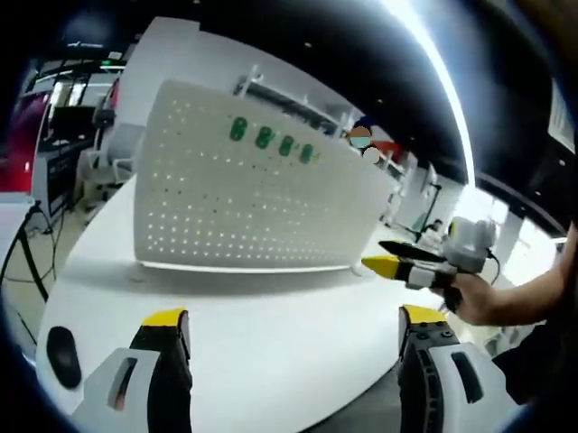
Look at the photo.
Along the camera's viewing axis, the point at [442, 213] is 4.06 m out.
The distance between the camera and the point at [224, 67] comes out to 1.90 m.
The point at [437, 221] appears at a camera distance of 3.71 m.
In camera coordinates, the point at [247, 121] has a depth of 0.31 m.
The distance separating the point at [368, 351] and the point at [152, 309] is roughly 0.44 m.
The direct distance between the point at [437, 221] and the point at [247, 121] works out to 4.99 m.
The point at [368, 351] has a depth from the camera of 0.33 m.
